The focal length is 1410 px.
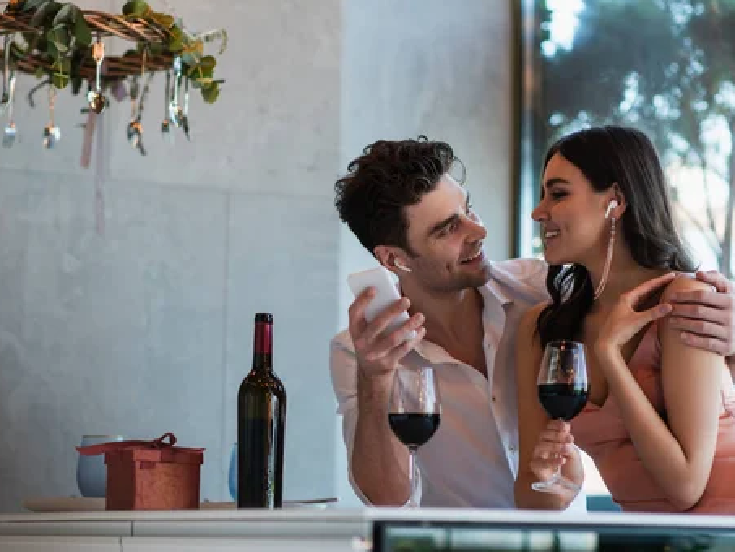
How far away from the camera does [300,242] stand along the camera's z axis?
4.34 m

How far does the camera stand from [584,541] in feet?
5.94

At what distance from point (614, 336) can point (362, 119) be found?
8.21 feet

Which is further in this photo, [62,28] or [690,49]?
[690,49]

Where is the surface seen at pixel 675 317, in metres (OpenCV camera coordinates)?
(0.56, 0.07, 2.54)

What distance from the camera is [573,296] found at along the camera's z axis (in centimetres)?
286

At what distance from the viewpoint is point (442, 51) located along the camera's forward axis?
5082 mm

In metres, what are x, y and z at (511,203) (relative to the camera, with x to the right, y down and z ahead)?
(0.54, -0.27, 5.23)

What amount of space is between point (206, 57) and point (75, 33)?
366mm

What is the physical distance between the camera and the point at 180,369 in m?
4.11

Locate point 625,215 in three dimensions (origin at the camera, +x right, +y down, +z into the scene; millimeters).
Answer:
(507, -120, 2774)

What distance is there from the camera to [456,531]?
5.65 ft

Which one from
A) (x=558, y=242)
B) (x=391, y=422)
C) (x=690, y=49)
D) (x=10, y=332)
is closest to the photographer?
(x=391, y=422)

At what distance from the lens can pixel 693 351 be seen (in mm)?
2514

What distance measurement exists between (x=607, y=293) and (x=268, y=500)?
0.83 metres

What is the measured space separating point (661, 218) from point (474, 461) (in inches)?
26.6

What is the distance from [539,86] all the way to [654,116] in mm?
520

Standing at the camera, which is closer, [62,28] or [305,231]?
[62,28]

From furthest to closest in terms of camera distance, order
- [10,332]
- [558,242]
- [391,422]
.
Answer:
[10,332] > [558,242] > [391,422]

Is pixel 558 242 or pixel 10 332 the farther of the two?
pixel 10 332

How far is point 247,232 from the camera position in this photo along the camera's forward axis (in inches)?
167

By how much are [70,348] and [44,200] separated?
0.42 metres

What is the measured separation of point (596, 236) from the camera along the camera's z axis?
2.77 meters
